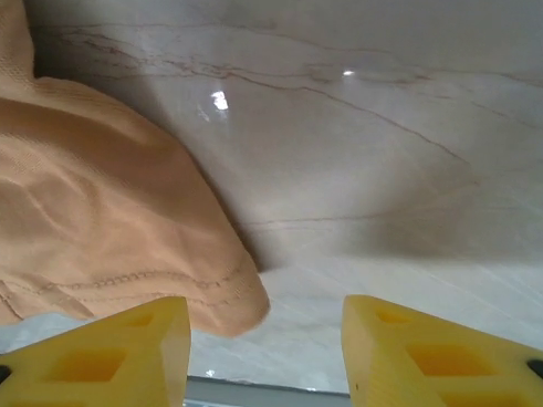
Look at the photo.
Fingertips to the tan cloth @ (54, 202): how far?
A. 13.8cm
B. 3.4cm
C. 8.6cm
D. 5.4cm
D. 5.4cm
